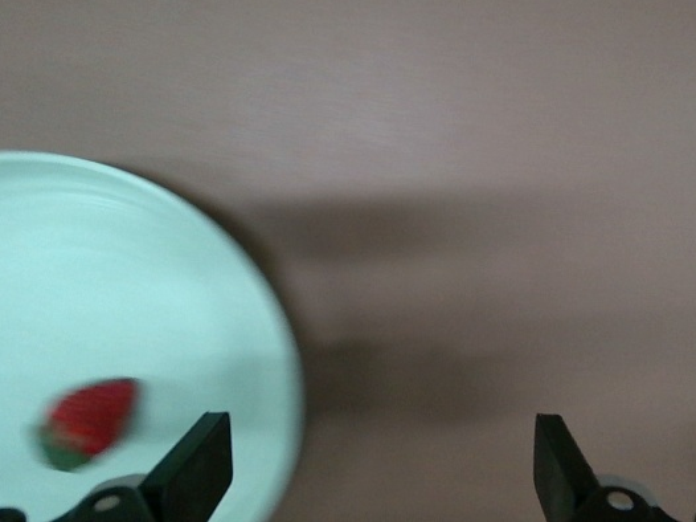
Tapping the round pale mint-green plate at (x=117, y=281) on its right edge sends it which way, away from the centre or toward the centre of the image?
away from the centre

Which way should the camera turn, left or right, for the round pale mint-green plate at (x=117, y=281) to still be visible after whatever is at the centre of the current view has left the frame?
left

